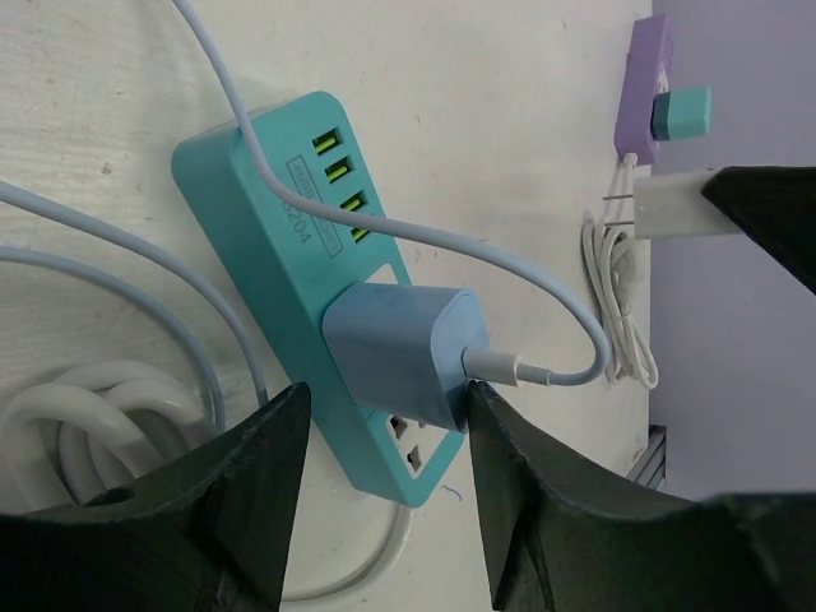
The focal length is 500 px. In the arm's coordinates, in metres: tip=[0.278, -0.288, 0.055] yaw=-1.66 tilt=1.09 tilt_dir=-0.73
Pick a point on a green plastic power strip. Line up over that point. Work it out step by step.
Green plastic power strip: at (290, 260)
Where the gripper would land: (388, 392)
Error right in the picture ≈ -0.019 m
Error up in the picture ≈ 0.039 m
Picture right, in the arm's axes = (cos(yaw), sin(yaw)) = (cos(-1.66), sin(-1.66)) = (-0.089, -0.996)
Picture up, in the arm's axes = (-sin(yaw), cos(yaw)) = (0.996, -0.089)
Move = error right × picture right + error up × picture up = -0.019 × (-0.089, -0.996) + 0.039 × (0.996, -0.089) = (0.041, 0.015) m
Target = tip + move = (0.278, -0.288) + (0.041, 0.015) = (0.319, -0.273) m
Length of the move = √(0.041² + 0.015²) = 0.044 m
Lined up before the move (within 0.02 m)? 0.044 ≥ 0.02, so no
